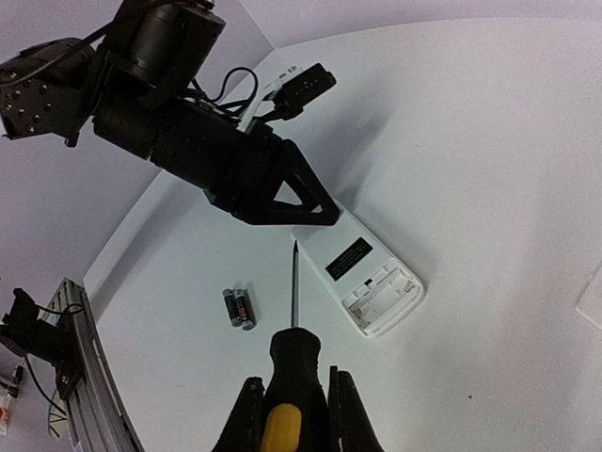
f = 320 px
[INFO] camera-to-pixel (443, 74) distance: 0.34 metres
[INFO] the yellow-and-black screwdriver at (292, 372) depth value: 0.09 metres
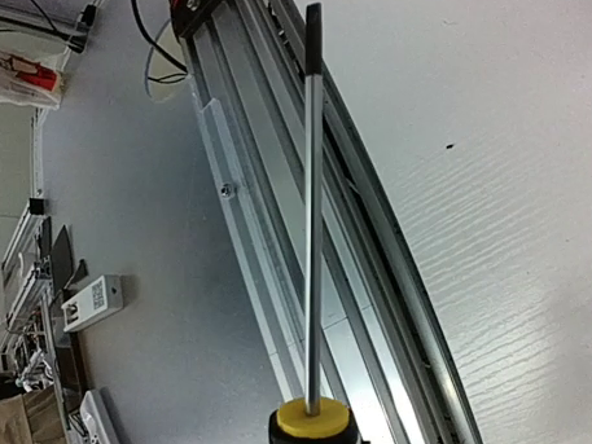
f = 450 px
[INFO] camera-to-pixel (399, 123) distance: 0.25 metres
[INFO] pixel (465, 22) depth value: 0.23 metres
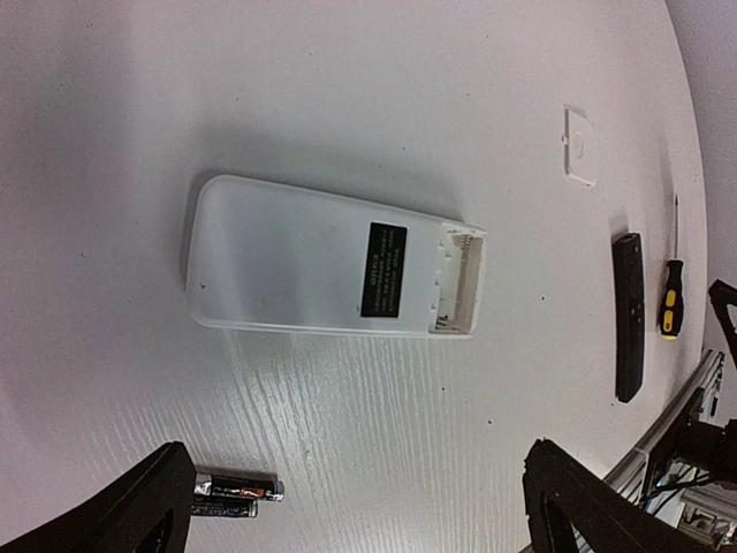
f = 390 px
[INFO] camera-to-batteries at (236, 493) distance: 0.14 metres
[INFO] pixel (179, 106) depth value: 0.13 metres
